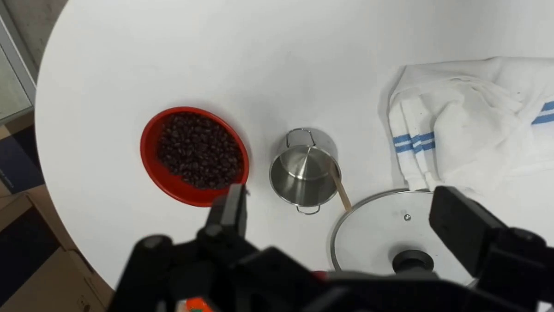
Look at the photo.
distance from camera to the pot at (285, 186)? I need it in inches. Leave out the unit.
19.1
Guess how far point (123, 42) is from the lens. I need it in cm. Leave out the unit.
47.5
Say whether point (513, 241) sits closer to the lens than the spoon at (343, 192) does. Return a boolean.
true
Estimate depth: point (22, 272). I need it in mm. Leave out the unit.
948
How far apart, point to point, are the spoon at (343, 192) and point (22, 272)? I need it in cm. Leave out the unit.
100.4
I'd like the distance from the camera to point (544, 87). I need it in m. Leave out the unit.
0.390
